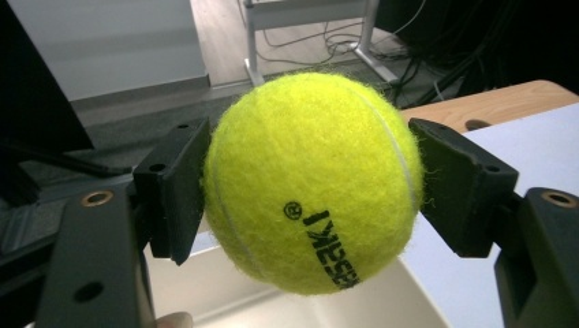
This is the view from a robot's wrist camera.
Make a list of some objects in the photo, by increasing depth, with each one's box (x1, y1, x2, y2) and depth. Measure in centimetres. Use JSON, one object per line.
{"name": "white sheet", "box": [401, 104, 579, 328], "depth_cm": 43.7}
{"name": "black cable", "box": [391, 57, 423, 107], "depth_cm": 194.2}
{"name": "black cable", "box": [370, 46, 411, 62], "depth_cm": 201.0}
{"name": "black cable", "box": [257, 22, 362, 67], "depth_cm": 208.1}

